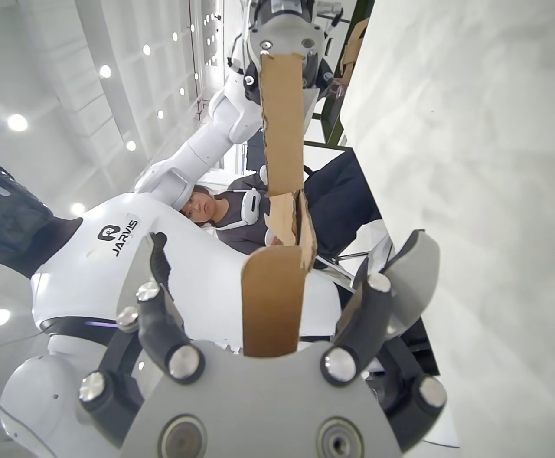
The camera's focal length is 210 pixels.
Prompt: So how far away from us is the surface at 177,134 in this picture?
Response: Somewhere near 6.082 meters.

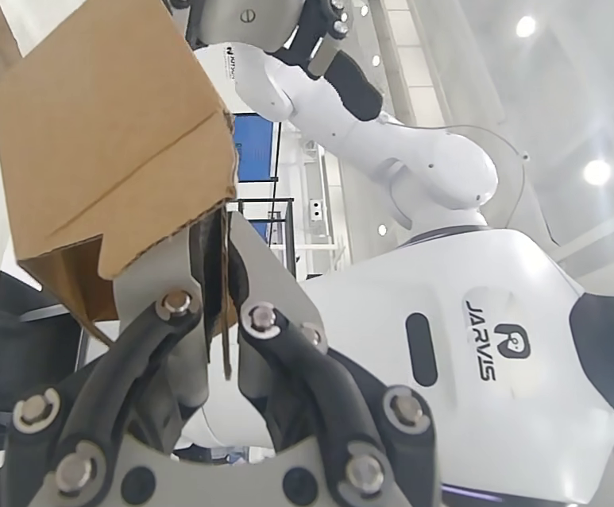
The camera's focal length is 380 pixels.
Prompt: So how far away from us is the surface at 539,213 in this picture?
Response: Somewhere near 4.477 meters.

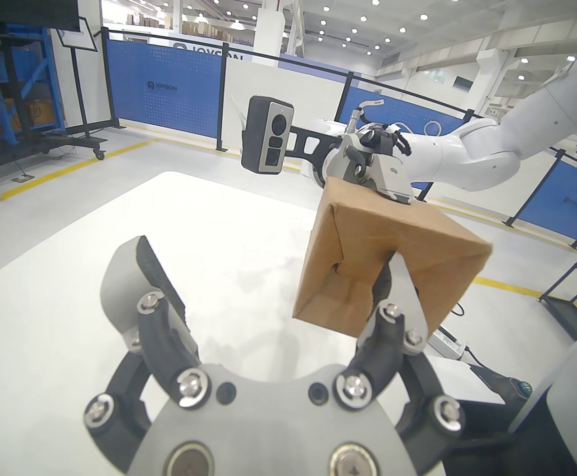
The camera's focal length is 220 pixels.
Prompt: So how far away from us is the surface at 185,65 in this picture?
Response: Somewhere near 2.445 meters.

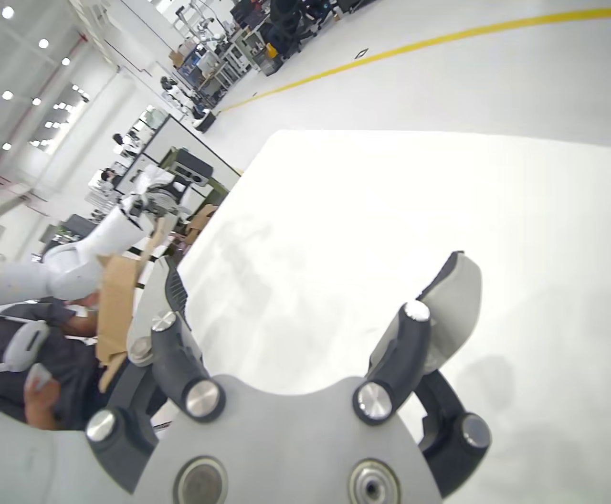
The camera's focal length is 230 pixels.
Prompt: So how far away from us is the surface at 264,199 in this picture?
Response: Somewhere near 0.593 meters.

